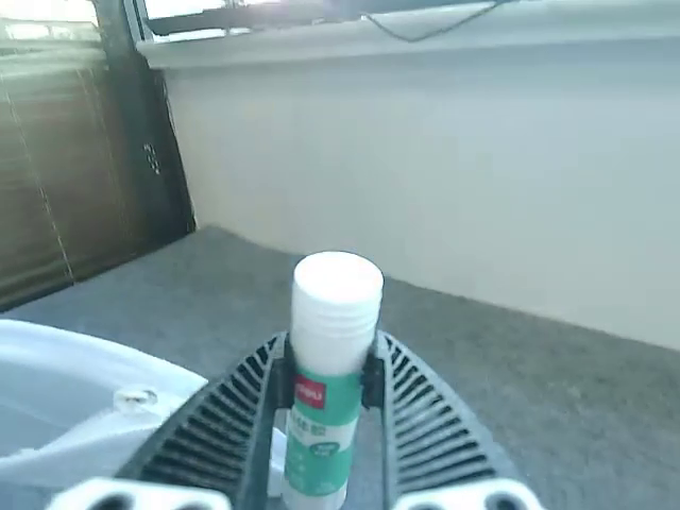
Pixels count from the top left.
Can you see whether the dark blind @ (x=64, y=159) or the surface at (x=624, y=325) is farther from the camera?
the dark blind @ (x=64, y=159)
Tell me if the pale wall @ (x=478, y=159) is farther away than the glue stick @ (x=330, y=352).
yes
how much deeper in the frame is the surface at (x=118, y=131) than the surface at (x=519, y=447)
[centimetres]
35.6 centimetres
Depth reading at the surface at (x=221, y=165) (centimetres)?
65.9 centimetres
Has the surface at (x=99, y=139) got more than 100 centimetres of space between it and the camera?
no
